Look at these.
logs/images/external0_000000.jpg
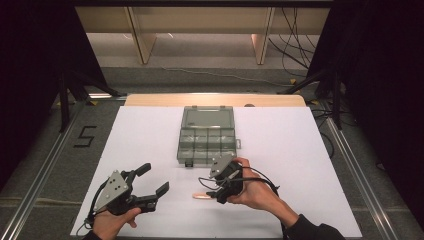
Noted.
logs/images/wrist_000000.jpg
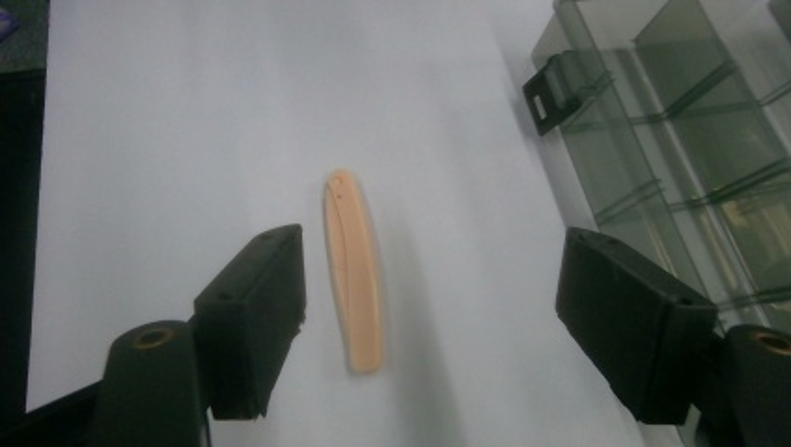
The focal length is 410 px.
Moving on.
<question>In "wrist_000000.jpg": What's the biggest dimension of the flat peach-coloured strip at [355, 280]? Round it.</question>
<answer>3 inches.</answer>
